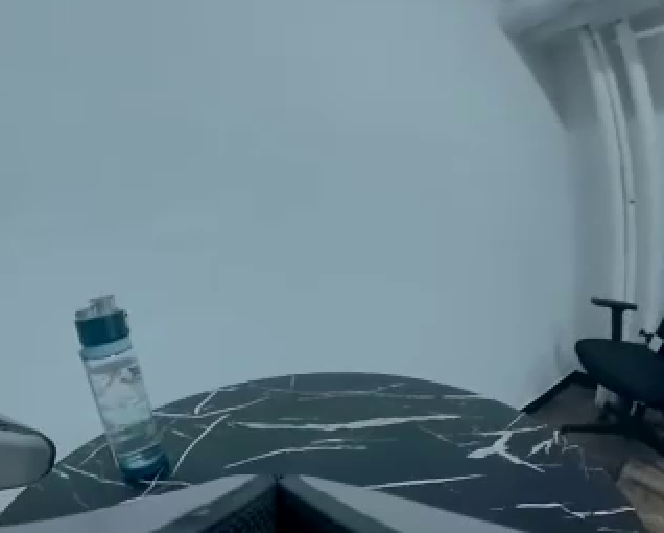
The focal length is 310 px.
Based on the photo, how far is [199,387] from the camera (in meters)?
0.702

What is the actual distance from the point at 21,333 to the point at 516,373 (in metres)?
1.873

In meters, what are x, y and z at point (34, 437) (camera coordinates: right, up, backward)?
(-0.147, -0.081, -0.100)

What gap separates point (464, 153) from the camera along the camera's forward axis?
1179 mm

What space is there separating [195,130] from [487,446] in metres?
0.871

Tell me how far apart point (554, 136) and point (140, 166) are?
195.3 cm

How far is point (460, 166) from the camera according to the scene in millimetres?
1165

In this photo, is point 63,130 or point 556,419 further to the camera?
point 556,419

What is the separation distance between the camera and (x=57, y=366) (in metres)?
0.543

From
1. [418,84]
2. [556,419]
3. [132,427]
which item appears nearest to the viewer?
[132,427]

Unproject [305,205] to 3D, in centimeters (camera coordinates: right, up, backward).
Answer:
(-6.9, 16.6, -86.1)

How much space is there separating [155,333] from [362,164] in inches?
29.33

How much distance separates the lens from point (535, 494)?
266mm

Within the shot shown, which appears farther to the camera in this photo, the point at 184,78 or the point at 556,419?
the point at 556,419

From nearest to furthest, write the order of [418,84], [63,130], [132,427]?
[132,427]
[63,130]
[418,84]

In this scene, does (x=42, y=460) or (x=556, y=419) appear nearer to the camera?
(x=42, y=460)

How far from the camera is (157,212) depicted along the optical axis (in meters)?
0.678

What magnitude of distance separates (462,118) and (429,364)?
942 millimetres

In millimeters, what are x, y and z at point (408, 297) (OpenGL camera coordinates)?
(252, -99, -1036)

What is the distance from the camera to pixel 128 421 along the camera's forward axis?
1.089ft

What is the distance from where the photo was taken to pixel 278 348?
81.3 centimetres

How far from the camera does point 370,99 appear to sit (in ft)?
3.197

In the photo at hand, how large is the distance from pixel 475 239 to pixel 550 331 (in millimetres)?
831
